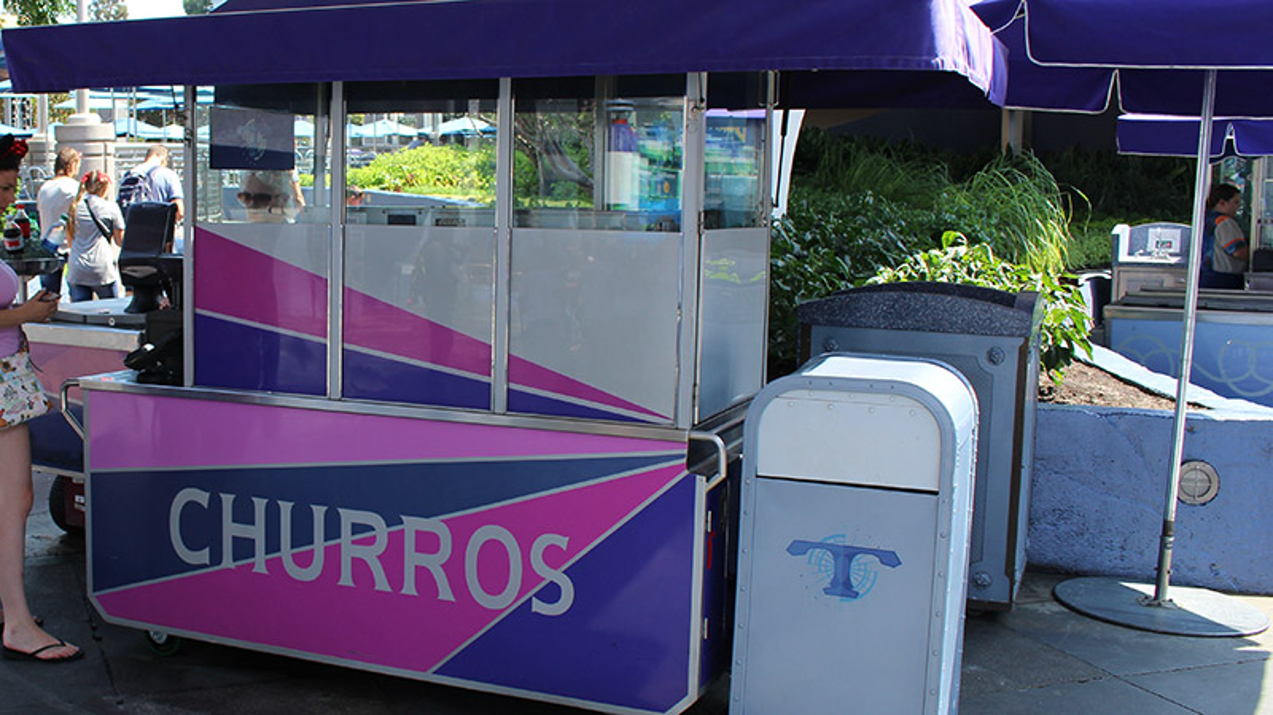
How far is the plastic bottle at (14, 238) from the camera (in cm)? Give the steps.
Opposite edges: (12, 220), (12, 256)
True span ~ 20.1 cm
Span in pixels = 256 - 220 = 36 px
Focal length ~ 1210 px
Distance = focal length * true span / span in pixels = 1210 * 20.1 / 36 = 675.6 cm
